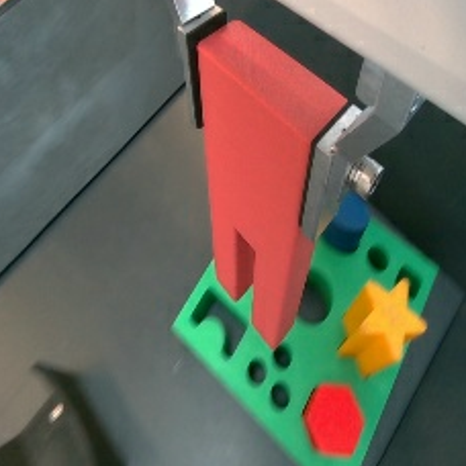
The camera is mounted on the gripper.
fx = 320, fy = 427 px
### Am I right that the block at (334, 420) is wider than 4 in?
no

